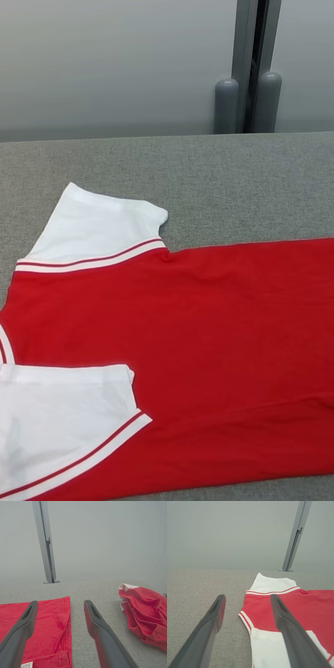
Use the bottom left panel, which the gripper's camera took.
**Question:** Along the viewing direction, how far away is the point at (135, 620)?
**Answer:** 261 millimeters

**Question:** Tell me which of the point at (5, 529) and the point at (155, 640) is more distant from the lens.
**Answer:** The point at (5, 529)

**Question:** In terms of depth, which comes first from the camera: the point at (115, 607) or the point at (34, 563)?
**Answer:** The point at (115, 607)

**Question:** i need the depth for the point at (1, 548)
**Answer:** 618 millimeters

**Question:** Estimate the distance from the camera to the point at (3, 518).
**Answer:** 560 millimeters

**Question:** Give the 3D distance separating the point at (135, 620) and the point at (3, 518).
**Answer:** 754 millimeters

